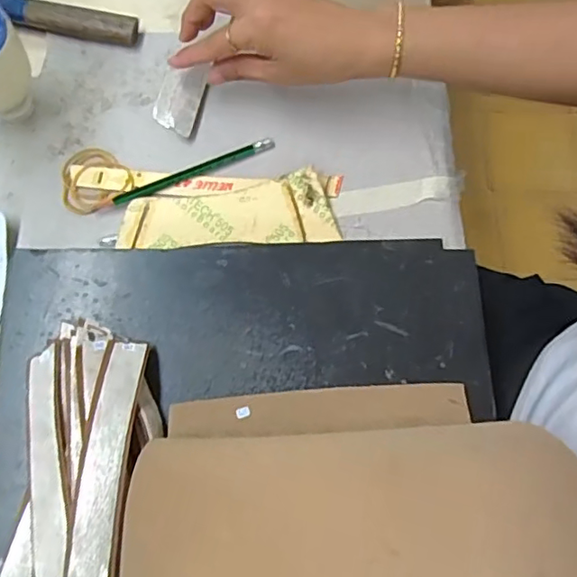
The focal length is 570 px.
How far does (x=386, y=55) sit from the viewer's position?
39.0cm

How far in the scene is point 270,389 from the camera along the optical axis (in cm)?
34.9

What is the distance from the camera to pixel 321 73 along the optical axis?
1.307 feet

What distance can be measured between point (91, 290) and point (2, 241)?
0.098 meters

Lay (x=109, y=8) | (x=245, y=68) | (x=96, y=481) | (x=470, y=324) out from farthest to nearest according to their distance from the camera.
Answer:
(x=109, y=8)
(x=245, y=68)
(x=470, y=324)
(x=96, y=481)

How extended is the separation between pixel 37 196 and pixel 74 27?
150 mm

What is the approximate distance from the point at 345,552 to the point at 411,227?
0.271m

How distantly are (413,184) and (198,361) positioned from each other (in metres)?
0.214

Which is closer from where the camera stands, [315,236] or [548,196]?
[315,236]

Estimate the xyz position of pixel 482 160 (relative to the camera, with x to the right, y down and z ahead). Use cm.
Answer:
(41.6, -27.6, 125.2)

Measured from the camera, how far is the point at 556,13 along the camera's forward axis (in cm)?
37.3

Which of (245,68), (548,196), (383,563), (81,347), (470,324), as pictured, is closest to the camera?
(383,563)

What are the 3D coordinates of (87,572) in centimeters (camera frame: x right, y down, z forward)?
(-9.7, 13.7, 27.4)

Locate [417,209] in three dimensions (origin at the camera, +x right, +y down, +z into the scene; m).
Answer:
(0.096, -0.060, 0.435)

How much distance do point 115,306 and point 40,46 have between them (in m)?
0.255

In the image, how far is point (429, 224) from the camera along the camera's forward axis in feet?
1.422

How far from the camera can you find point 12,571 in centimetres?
30.3

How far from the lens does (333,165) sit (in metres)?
0.443

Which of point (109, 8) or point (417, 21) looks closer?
point (417, 21)

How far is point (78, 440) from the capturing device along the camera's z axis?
30.1cm

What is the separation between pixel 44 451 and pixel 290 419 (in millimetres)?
140

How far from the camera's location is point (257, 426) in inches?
12.88

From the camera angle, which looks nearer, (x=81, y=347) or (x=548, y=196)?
(x=81, y=347)
